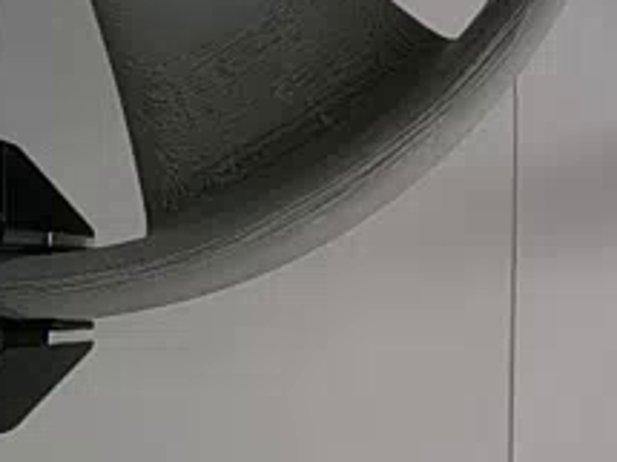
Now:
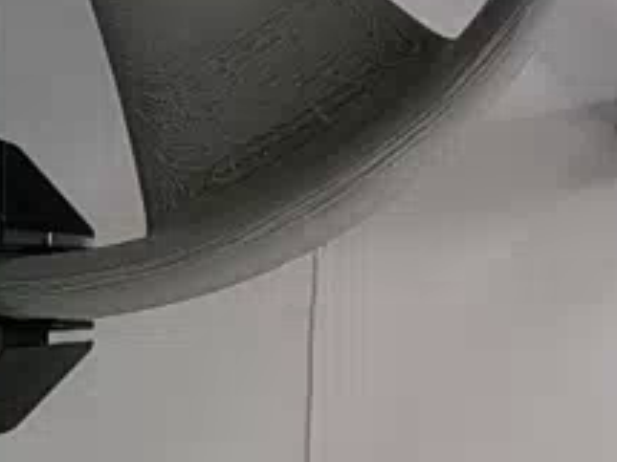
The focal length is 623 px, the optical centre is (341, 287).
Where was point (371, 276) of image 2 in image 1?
[569, 291]
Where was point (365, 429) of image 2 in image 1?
[568, 442]
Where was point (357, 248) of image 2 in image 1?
[554, 264]
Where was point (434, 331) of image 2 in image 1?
out of view
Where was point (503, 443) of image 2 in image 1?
out of view
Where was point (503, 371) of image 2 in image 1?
out of view
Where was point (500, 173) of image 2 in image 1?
out of view
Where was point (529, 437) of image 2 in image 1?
out of view
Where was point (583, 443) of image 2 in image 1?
out of view
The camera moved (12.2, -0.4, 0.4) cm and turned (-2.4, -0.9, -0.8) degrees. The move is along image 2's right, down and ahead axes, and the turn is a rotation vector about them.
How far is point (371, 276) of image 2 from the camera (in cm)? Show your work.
Match in image 1: (569, 291)
Lens distortion: small
With the camera's turn undone = (569, 291) rotated by (2.4, 0.9, 0.8) degrees = (580, 268)
Parallax in x = 580 - 371 = 209 px
Pixels from centre = 580 - 341 = 239 px
Depth = (focal length * move right - pixels from centre * move ahead) / parallax = (623 * 12.2 - 239 * 0.4) / 209 = (7600.6 - 95.6) / 209 = 7505 / 209 = 35.9 cm
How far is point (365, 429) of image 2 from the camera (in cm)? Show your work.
Match in image 1: (568, 442)
Lens distortion: small
With the camera's turn undone = (568, 442) rotated by (2.4, 0.9, 0.8) degrees = (575, 419)
Parallax in x = 575 - 365 = 210 px
Pixels from centre = 575 - 341 = 234 px
Depth = (focal length * move right - pixels from centre * move ahead) / parallax = (623 * 12.2 - 234 * 0.4) / 210 = (7600.6 - 93.6) / 210 = 7507 / 210 = 35.7 cm
